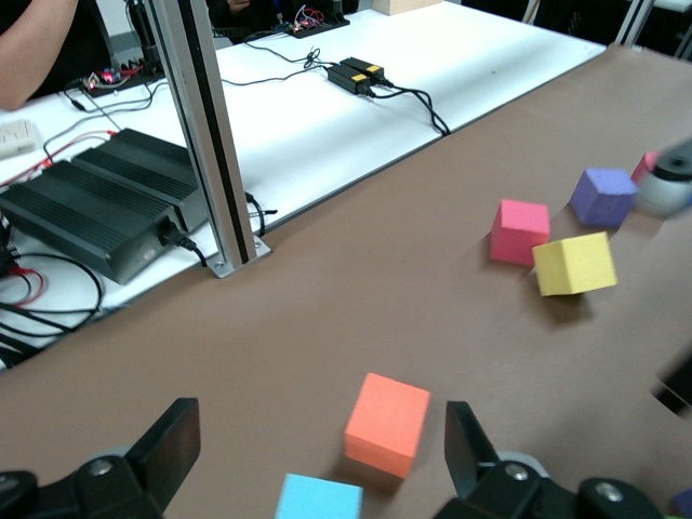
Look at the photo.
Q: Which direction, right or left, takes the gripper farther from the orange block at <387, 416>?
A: left
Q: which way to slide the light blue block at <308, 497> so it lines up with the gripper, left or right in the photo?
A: right
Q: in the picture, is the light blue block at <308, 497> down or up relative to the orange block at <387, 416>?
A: down
